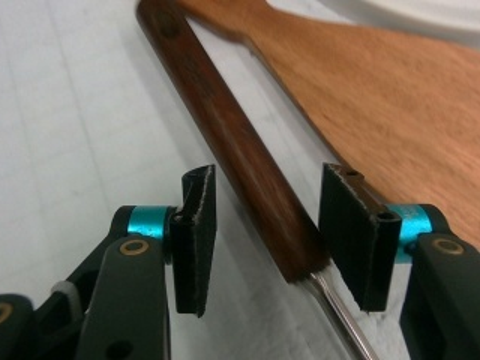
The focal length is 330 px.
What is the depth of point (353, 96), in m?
0.122
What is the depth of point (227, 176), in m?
0.116
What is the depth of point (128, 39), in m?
0.145
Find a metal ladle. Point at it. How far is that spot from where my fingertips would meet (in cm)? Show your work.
Where the fingertips would meet: at (261, 198), depth ≈ 11.2 cm
Metal ladle: at (240, 150), depth ≈ 10.8 cm
Ahead = object depth − fingertip depth = 10.8 − 11.2 = -0.4 cm
Right of the fingertips ≈ -0.7 cm
Down from the fingertips ≈ -1.6 cm
Distance = √(ahead² + right² + down²) = √((-0.4)² + (-0.7)² + (-1.6)²) = 1.8 cm
